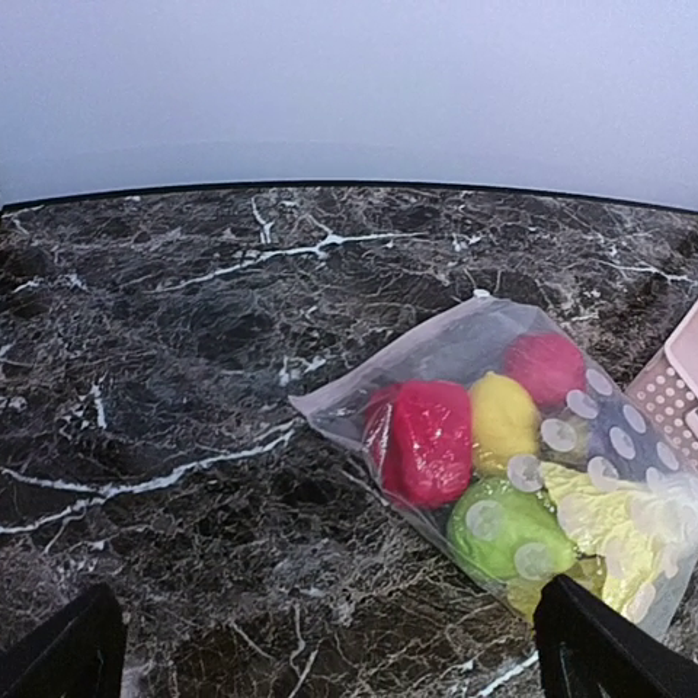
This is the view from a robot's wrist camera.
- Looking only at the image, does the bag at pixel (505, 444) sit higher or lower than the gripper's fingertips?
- In the image, the bag at pixel (505, 444) appears higher than the gripper's fingertips.
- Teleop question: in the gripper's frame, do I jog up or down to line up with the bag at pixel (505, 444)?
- In the tool frame, pointing straight at the bag at pixel (505, 444) requires the gripper to move down.
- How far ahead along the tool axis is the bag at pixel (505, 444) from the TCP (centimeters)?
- Along where the gripper points, the separation between its tips and the bag at pixel (505, 444) is 18.6 cm.
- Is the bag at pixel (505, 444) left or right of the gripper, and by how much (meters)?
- Centering the tool tip on the bag at pixel (505, 444) calls for a sideways translation of 0.113 m right.
